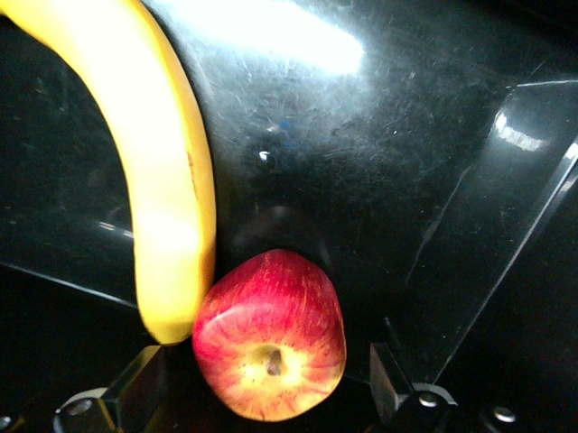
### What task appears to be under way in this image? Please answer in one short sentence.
A gripper appears to be positioned to pick up a piece of fruit.

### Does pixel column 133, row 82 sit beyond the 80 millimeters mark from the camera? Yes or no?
yes

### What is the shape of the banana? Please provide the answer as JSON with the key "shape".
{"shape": "long and curved"}

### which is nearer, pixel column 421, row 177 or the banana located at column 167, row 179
The banana located at column 167, row 179 is nearer.

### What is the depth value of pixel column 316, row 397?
144 millimeters.

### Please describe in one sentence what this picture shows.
The picture shows a yellow banana and a red and yellow apple on a glossy, scratched black surface, with dark gripper parts visible along the lower edge.

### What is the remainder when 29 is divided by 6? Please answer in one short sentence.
The remainder is 5.

